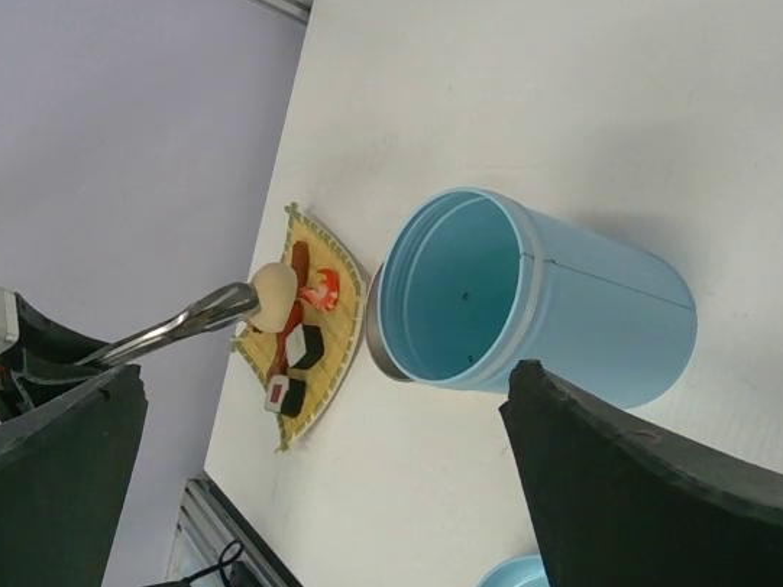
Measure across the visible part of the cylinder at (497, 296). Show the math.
Actual span ≈ 18.3 cm
Endpoints: (384, 270), (694, 343)
Apparent span = √((694 − 384)² + (343 − 270)²) = 318 px
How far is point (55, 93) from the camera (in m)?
0.766
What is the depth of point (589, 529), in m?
0.103
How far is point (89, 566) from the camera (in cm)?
11.4
